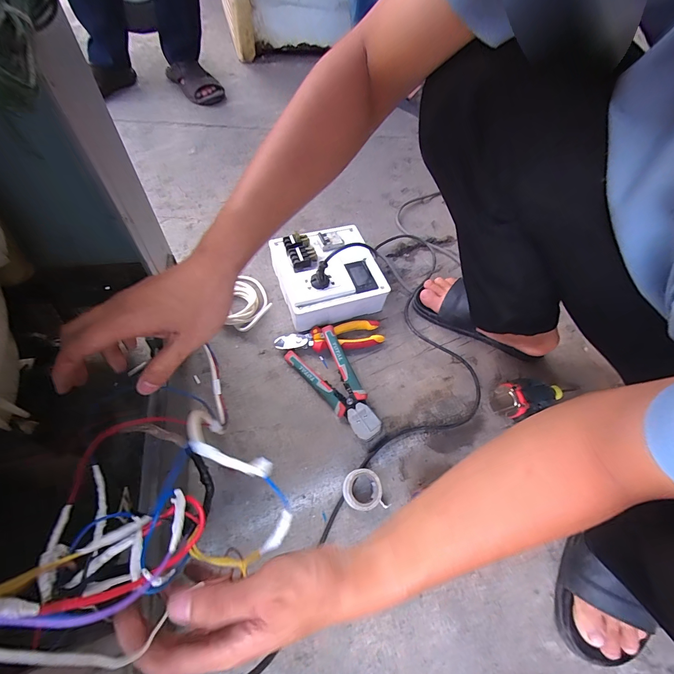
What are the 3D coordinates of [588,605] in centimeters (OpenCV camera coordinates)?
(31.8, 33.9, 41.3)

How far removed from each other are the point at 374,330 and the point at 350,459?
247mm

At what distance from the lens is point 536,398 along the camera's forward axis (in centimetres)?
53.3

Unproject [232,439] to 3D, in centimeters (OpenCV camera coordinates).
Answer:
(-16.6, 16.3, 51.8)

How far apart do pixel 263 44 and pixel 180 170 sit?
35.63 inches

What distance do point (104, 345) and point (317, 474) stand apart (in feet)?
1.15

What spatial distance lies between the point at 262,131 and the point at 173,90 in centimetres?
40.3

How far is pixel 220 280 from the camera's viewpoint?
0.955ft

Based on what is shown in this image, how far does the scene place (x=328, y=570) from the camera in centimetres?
24.3

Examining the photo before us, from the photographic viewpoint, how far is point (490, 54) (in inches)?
9.31

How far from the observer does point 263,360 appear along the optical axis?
23.39 inches

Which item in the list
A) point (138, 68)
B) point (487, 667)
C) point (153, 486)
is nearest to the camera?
point (153, 486)

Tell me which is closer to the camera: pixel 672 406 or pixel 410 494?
pixel 672 406

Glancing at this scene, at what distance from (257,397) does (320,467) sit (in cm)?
15.7

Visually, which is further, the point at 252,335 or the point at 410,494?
the point at 252,335

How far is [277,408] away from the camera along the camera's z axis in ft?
1.81

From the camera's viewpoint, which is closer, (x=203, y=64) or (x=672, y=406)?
(x=672, y=406)

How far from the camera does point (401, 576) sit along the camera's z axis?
9.93 inches

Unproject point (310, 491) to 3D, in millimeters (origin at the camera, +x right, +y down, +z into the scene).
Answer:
(-40, 231, 489)

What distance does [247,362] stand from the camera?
59.1cm

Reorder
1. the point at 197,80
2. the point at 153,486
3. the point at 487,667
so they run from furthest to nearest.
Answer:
the point at 197,80
the point at 487,667
the point at 153,486

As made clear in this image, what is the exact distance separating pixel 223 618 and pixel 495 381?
1.796ft

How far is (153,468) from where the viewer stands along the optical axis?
339mm
